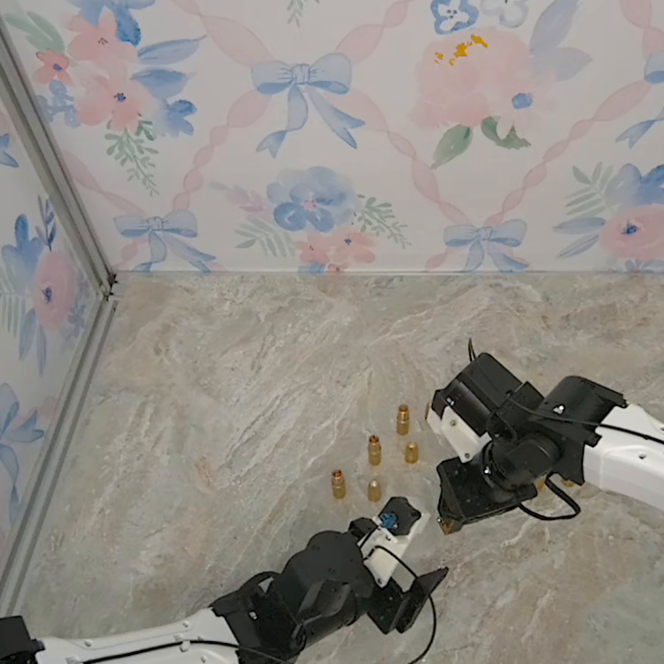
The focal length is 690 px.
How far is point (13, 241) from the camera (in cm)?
100.2
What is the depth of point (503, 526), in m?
0.940
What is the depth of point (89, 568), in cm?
90.1
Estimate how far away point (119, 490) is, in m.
0.972
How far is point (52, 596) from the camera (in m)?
0.875
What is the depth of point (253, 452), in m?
1.013
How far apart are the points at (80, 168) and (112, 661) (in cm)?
83.6
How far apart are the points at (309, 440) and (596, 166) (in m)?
0.627
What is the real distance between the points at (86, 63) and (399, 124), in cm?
44.9
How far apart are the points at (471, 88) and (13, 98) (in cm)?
64.7
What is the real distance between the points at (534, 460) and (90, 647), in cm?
37.5
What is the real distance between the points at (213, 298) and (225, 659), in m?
0.738
